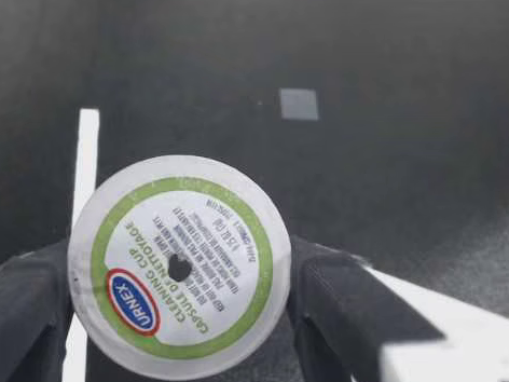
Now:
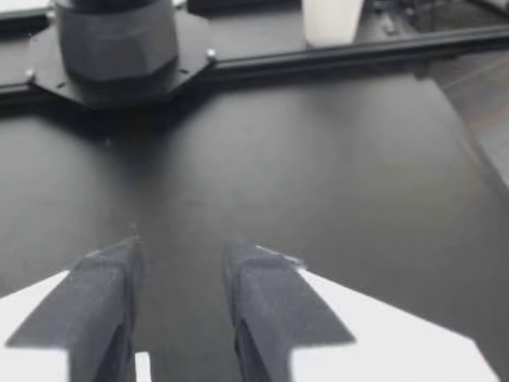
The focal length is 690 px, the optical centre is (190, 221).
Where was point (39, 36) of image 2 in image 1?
out of view
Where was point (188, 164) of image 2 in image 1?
out of view
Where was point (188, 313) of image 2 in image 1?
[171, 75]
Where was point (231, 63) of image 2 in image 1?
out of view
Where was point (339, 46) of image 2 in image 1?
out of view
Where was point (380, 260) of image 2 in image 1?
[448, 50]
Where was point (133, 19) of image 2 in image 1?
out of view
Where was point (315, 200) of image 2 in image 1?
out of view
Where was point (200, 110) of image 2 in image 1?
out of view
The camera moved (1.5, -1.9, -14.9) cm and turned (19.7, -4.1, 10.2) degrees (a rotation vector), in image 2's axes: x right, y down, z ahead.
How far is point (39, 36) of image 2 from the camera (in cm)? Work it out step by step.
Same point in image 1: out of view, so can't triangulate
Depth ≈ 74.1 cm
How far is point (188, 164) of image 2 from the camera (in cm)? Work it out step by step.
Same point in image 1: out of view, so can't triangulate
Depth ≈ 61.4 cm
